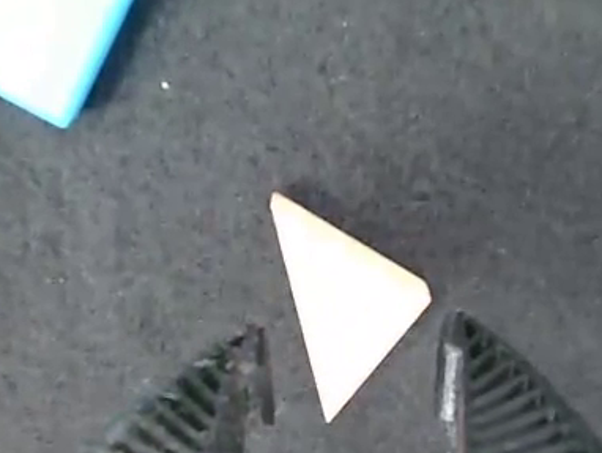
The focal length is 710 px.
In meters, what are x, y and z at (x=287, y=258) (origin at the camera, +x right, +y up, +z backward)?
(-0.003, -0.006, -0.135)

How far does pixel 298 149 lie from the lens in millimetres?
132

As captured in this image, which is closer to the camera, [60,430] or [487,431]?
[487,431]

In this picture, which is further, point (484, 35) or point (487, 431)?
point (484, 35)

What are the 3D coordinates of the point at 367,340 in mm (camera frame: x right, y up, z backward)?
(13, -22, -138)

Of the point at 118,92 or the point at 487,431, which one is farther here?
the point at 118,92

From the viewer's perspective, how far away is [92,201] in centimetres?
13.6

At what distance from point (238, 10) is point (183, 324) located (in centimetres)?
6.2

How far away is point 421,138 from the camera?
13.2 cm

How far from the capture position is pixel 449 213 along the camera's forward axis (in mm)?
137

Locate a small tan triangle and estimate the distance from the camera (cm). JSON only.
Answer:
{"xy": [345, 302], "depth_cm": 13.6}

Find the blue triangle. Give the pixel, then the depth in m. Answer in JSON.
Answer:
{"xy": [21, 22], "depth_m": 0.117}

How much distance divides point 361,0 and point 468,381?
0.216 feet

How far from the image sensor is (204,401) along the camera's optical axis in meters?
0.106

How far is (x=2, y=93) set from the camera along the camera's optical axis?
0.122m

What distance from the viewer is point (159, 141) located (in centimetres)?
13.2

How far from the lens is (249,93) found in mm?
129

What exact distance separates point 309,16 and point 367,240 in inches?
1.68

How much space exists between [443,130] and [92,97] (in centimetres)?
6.4
